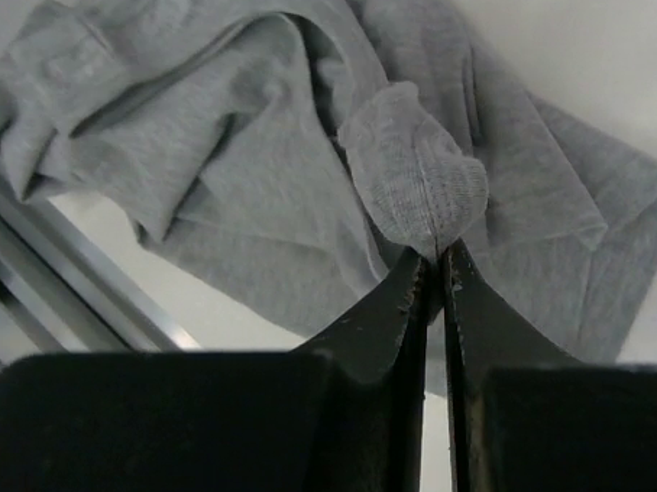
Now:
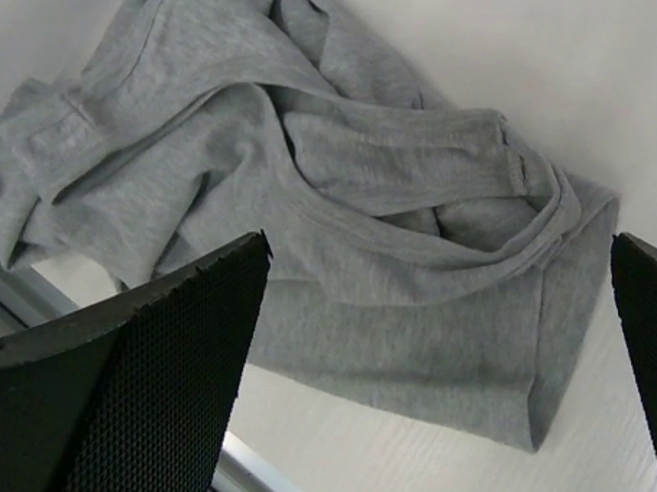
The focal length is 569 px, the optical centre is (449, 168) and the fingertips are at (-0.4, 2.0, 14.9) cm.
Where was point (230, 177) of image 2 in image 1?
[256, 120]
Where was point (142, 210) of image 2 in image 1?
[162, 151]
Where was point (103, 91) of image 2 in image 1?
[123, 16]
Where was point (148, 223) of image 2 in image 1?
[167, 166]
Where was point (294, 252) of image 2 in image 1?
[311, 213]
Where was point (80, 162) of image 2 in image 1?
[98, 94]
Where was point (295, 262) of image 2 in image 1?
[312, 225]
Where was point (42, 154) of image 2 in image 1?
[58, 81]
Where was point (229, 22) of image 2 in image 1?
out of view
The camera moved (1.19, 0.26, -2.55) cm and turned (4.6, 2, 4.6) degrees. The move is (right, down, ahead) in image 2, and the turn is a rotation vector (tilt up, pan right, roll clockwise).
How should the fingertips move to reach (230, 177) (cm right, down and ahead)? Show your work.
Same point in image 1: (256, 120)
Lens distortion: small
Corrected for the turn = (256, 120) rotated by (-4.6, -2, -4.6) degrees = (233, 182)
Disparity in y = 182 − 177 = 5 px, too small to triangulate
Estimated depth ≈ 27.4 cm
Right of the camera = (x − centre x) × depth ÷ focal length = (230 − 449) × 27.4 ÷ 569 = -10.5 cm
Down from the camera = (y − centre y) × depth ÷ focal length = (177 − 168) × 27.4 ÷ 569 = 0.4 cm
Offset = (right, down, depth) − fingertips = (-10.5, 0.4, 27.4) − (-0.4, 2.0, 14.9) = (-10.1, -1.6, 12.5) cm
Would the fingertips close on that exact spot? no
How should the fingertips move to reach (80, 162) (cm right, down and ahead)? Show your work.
Same point in image 1: (98, 94)
Lens distortion: small
Corrected for the turn = (98, 94) rotated by (-4.6, -2, -4.6) degrees = (69, 168)
Disparity in x = 69 − 80 = -11 px
Pixels from centre = 69 − 449 = -380 px
Depth = (focal length × move right − pixels from centre × move ahead) ÷ disparity = (569 × 1.19 − (-380) × (-2.55)) ÷ (-11) = (677.11 − 969) ÷ (-11) = -291.89 ÷ (-11) = 26.5 cm
Right of the camera ≈ -17.5 cm
Down from the camera ≈ -0.3 cm
Offset = (right, down, depth) − fingertips = (-17.5, -0.3, 26.5) − (-0.4, 2.0, 14.9) = (-17.1, -2.3, 11.6) cm
Would the fingertips close on that exact spot? no
